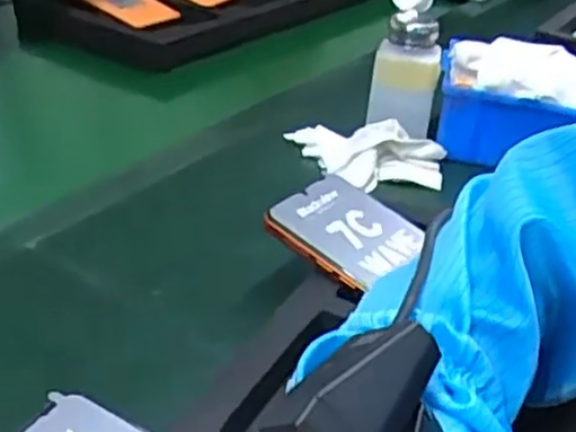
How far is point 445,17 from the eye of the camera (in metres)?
0.99

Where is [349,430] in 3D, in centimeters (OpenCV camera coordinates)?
(1.8, 6.1, 21.9)

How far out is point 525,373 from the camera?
295 millimetres

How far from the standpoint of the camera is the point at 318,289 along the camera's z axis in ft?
1.39

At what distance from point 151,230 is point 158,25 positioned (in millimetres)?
409

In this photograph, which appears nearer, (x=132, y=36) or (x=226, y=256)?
(x=226, y=256)

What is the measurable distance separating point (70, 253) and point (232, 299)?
0.10 metres

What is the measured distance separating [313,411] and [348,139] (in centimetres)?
41.5

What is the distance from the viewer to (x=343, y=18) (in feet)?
3.10

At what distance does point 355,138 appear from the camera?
2.011ft

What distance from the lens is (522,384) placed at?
0.30 metres

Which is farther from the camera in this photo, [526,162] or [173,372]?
[173,372]

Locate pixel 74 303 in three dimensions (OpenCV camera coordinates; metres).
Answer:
(-0.118, 0.050, 0.449)

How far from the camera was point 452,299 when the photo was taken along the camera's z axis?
0.30 metres

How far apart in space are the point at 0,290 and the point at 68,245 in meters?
0.05

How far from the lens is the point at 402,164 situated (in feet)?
1.98

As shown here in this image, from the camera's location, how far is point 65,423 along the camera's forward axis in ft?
1.02

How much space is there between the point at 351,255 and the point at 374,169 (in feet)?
0.56

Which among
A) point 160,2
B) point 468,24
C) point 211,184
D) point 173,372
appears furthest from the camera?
point 468,24

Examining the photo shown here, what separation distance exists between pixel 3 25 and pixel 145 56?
0.652 feet

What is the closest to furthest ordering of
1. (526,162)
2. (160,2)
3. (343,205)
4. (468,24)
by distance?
(526,162) < (343,205) < (160,2) < (468,24)

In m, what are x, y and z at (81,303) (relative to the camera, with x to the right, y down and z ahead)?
(-0.115, 0.050, 0.449)

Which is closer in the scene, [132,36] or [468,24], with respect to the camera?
[132,36]
